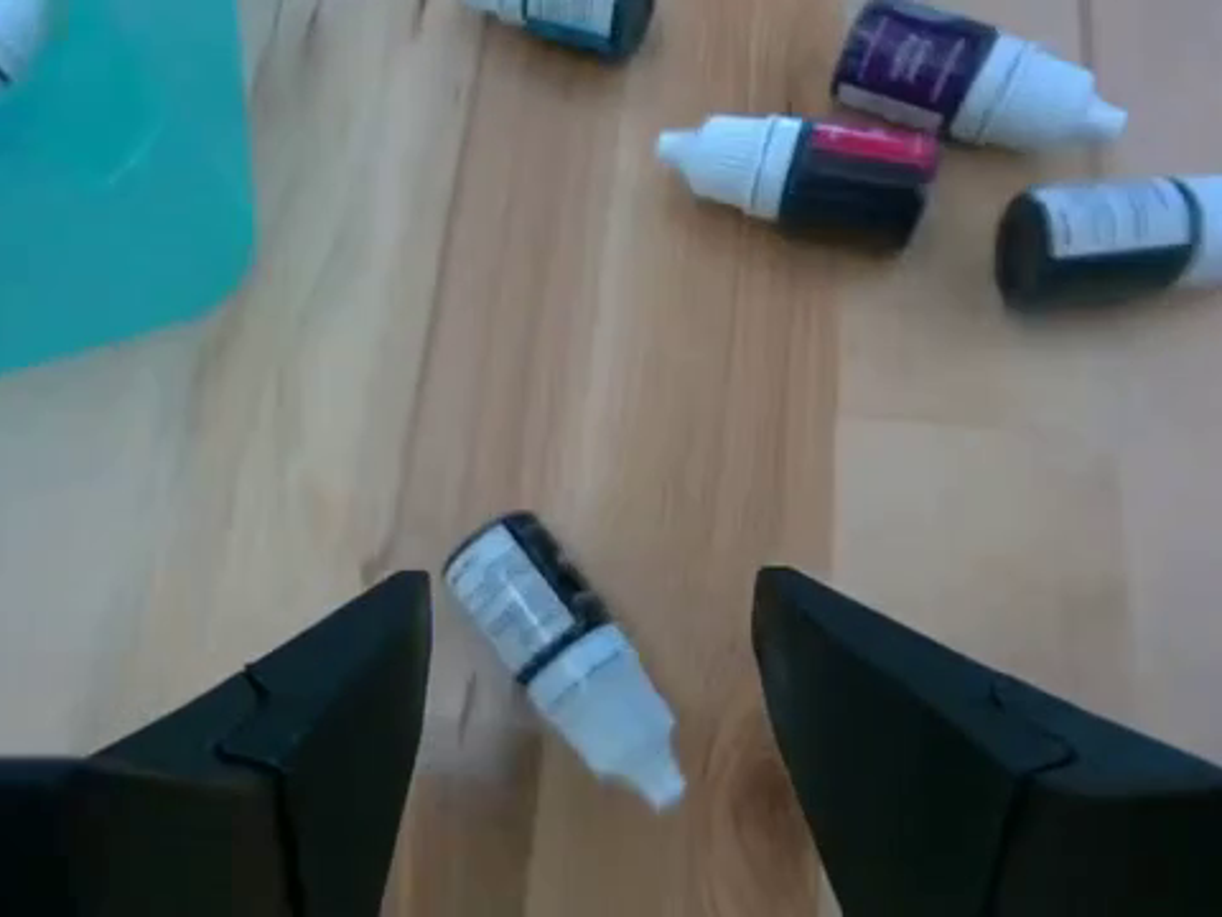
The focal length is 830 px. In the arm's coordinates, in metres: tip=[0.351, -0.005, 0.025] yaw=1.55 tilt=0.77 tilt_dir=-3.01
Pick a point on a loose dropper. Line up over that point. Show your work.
Loose dropper: pixel (558, 650)
Where the gripper would land: (604, 633)
Gap right in the picture ≈ -0.007 m
Gap up in the picture ≈ -0.002 m
Picture right, in the arm's axes = (cos(yaw), sin(yaw)) = (cos(1.55), sin(1.55)) = (0.021, 1.000)
Picture up, in the arm's axes = (-sin(yaw), cos(yaw)) = (-1.000, 0.021)
Move = gap right * picture right + gap up * picture up = -0.007 * (0.021, 1.000) + (-0.002) * (-1.000, 0.021) = (0.002, -0.007) m
Goal = tip + move = (0.351, -0.005) + (0.002, -0.007) = (0.353, -0.012) m
Length of the move = sqrt(0.002^2 + (-0.007)^2) = 0.007 m
Lined up before the move (within 0.02 m)? 0.007 < 0.02, so yes
